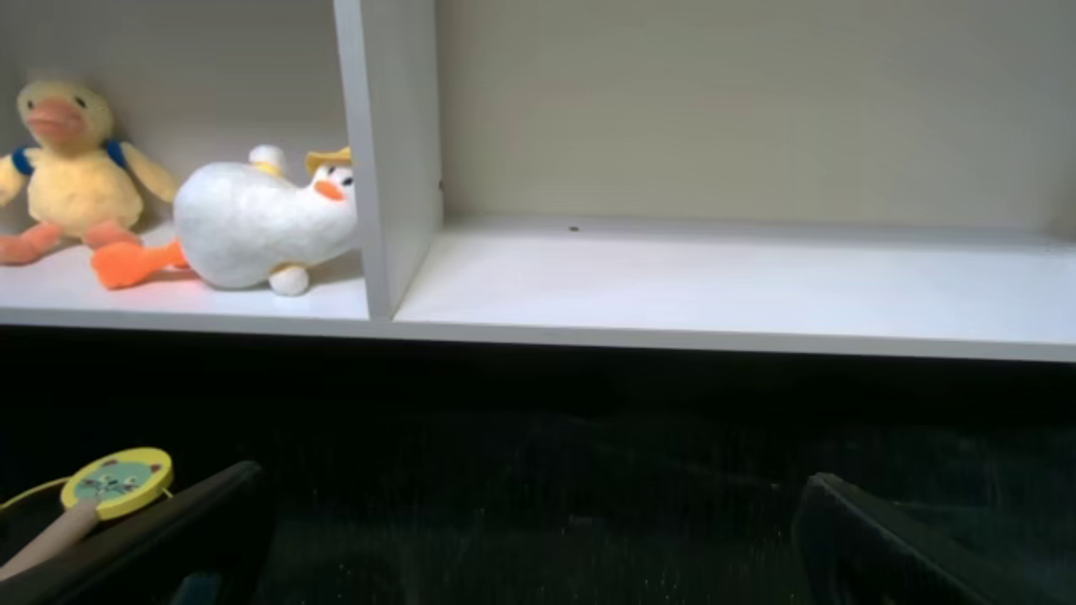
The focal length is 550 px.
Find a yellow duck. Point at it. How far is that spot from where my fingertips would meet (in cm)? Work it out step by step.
Where the fingertips would meet: at (536, 477), depth ≈ 9.9 cm
Yellow duck: at (84, 195), depth ≈ 37.6 cm
Forward = object depth - fingertip depth = 37.6 - 9.9 = 27.7 cm
Right of the fingertips ≈ -31.0 cm
Down from the fingertips ≈ -10.8 cm
Distance = √(forward² + right² + down²) = √(27.7² + (-31.0)² + (-10.8)²) = 43.0 cm
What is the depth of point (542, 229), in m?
0.450
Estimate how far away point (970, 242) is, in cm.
44.0
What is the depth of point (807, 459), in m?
0.339
